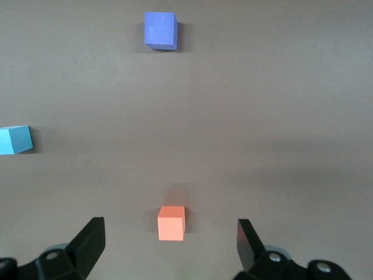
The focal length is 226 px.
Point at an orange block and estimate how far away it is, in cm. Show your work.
Location: (172, 223)
Opposite edges: (171, 206), (171, 240)
Apparent size = 240 - 206 = 34 px
Actual size ≈ 8.4 cm
Depth = focal length · actual size / apparent size = 226 · 8.4 / 34 = 55.8 cm
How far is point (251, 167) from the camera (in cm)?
56.2
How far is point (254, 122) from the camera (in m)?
0.538
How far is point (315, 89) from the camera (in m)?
0.513
